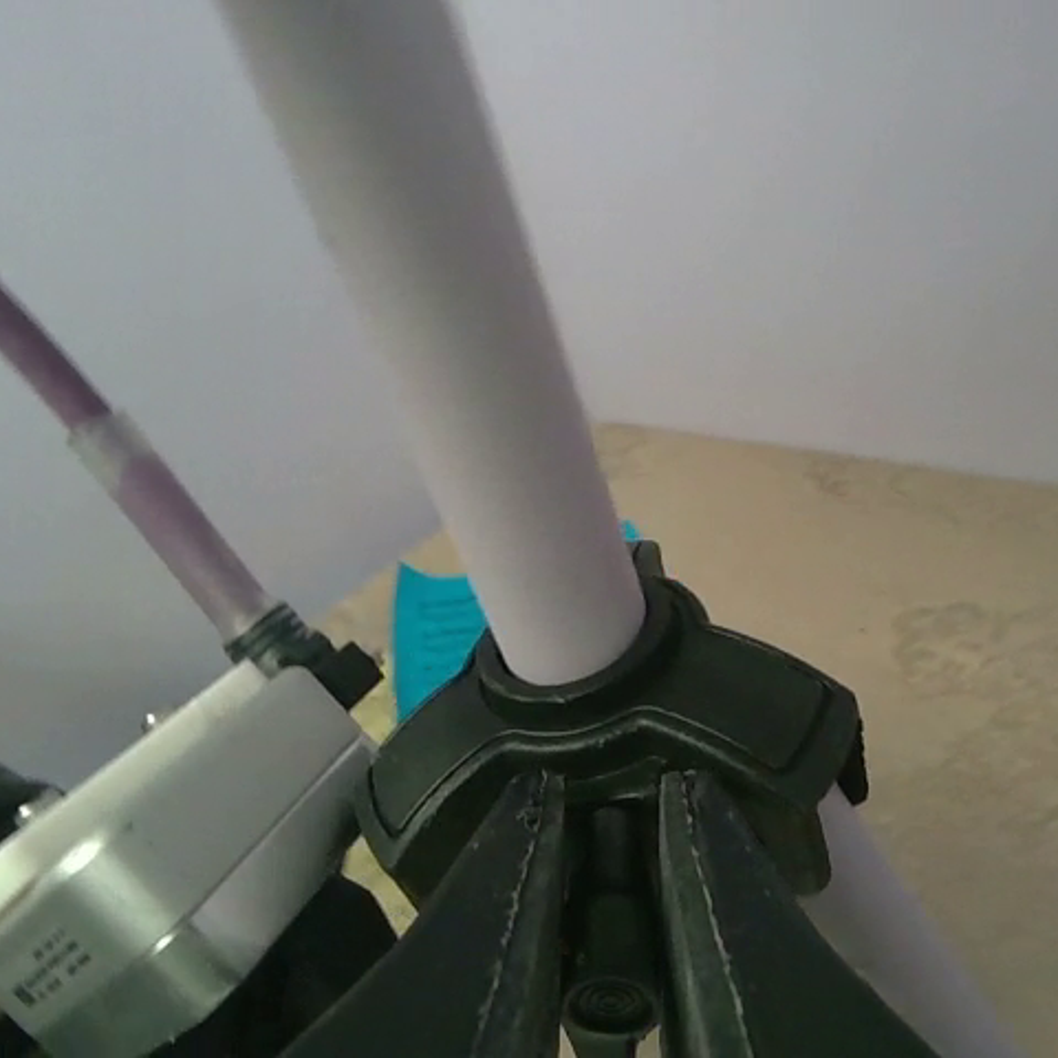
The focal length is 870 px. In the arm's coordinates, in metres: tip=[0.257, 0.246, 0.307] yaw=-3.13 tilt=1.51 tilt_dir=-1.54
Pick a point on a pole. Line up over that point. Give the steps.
Pole: pixel (366, 82)
Where the gripper would land: (614, 824)
Offset right in the picture: about 0.000 m
Offset up in the picture: about 0.009 m
Picture right, in the arm's axes = (cos(yaw), sin(yaw)) = (cos(-3.13), sin(-3.13)) = (-1.000, -0.012)
Picture up, in the arm's axes = (-sin(yaw), cos(yaw)) = (0.012, -1.000)
Move = offset right * picture right + offset up * picture up = 0.000 * (-1.000, -0.012) + 0.009 * (0.012, -1.000) = (0.000, -0.009) m
New position = tip + move = (0.257, 0.246) + (0.000, -0.009) = (0.257, 0.237) m
Length of the move = sqrt(0.000^2 + (-0.009)^2) = 0.009 m
Lined up before moving (within 0.02 m)? 0.009 < 0.02, so yes
